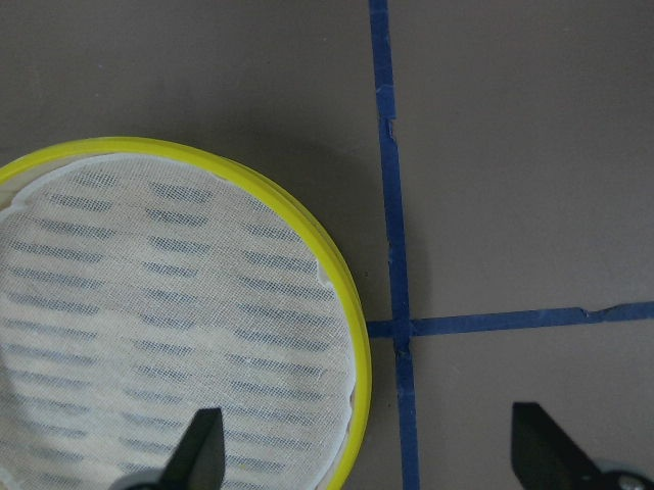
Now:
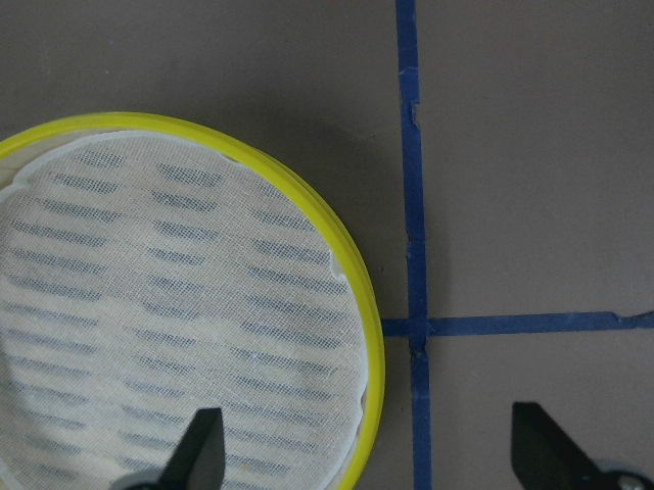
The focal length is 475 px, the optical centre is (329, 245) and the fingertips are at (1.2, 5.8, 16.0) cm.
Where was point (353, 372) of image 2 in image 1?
[342, 372]
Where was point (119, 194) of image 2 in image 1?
[113, 212]
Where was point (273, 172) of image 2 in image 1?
[260, 188]
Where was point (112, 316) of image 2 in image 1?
[111, 329]
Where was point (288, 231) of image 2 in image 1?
[277, 242]
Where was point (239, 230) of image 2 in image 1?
[230, 242]
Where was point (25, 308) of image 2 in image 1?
[25, 324]
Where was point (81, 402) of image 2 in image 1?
[82, 412]
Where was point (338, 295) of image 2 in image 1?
[326, 301]
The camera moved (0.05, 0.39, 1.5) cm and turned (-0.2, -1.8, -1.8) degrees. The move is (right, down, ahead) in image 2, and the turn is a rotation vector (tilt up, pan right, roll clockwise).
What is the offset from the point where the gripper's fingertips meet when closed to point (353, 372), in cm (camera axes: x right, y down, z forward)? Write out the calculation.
Same point in image 1: (342, 372)
Lens distortion: small
Corrected for the turn = (342, 372) rotated by (0.2, 1.8, 1.8) degrees = (353, 371)
Shift in y = 371 - 372 = -1 px, too small to triangulate
Depth by eye ~ 23.0 cm
Right of the camera = (x - centre x) * depth / focal length = (353 - 329) * 23.0 / 475 = 1.2 cm
Down from the camera = (y - centre y) * depth / focal length = (372 - 245) * 23.0 / 475 = 6.1 cm
Offset = (right, down, depth) - fingertips = (1.2, 6.1, 23.0) - (1.2, 5.8, 16.0) = (0.0, 0.3, 7.0) cm
Between the fingers? no
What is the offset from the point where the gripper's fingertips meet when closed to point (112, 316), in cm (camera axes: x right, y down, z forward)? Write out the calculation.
Same point in image 1: (111, 329)
Lens distortion: small
Corrected for the turn = (111, 329) rotated by (0.2, 1.8, 1.8) degrees = (126, 320)
Shift in x = 126 - 112 = 14 px
Pixels from centre = 126 - 329 = -203 px
Depth = (focal length * move right - pixels from centre * move ahead) / shift = (475 * 0.05 - (-203) * 1.5) / 14 = (23.75 - (-304.5)) / 14 = 328.25 / 14 = 23.4 cm
Right of the camera = (x - centre x) * depth / focal length = (112 - 329) * 23.4 / 475 = -10.7 cm
Down from the camera = (y - centre y) * depth / focal length = (316 - 245) * 23.4 / 475 = 3.5 cm
Offset = (right, down, depth) - fingertips = (-10.7, 3.5, 23.4) - (1.2, 5.8, 16.0) = (-11.9, -2.3, 7.4) cm
Between the fingers? no
